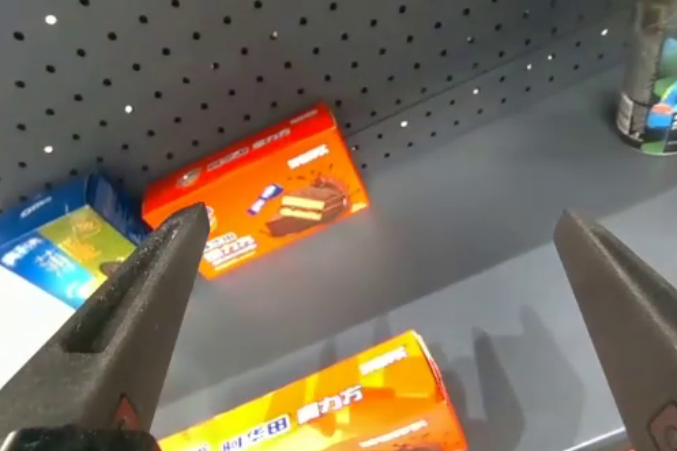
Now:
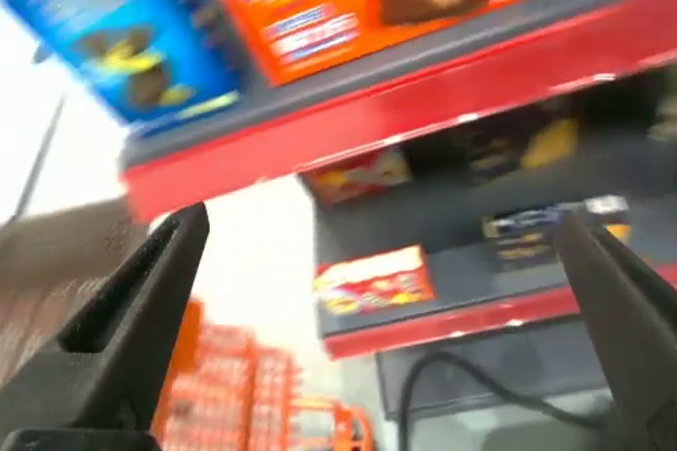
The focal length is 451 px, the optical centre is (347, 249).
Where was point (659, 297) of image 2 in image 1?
on the gripper
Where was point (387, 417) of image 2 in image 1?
out of view
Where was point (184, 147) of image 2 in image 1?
out of view
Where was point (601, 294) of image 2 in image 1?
on the gripper
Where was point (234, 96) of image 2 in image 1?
out of view
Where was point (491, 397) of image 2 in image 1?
out of view
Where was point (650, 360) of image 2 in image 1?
on the gripper
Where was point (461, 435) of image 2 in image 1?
out of view
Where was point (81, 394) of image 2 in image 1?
on the gripper
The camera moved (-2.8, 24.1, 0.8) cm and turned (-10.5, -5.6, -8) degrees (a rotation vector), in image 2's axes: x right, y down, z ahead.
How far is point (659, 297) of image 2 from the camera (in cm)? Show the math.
Same point in image 1: it moves with the camera, so can't triangulate
Depth ≈ 8.4 cm
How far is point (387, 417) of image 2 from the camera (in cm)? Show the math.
Same point in image 1: out of view, so can't triangulate
Depth ≈ 116.7 cm
